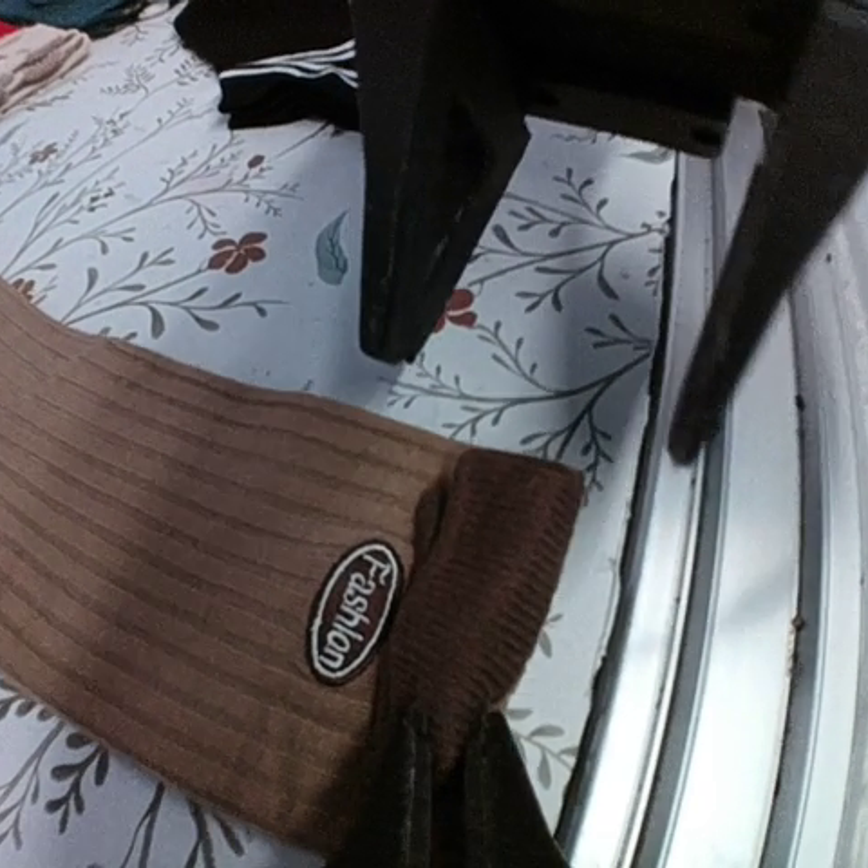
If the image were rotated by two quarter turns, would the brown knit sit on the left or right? right
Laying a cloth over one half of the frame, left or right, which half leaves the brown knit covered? left
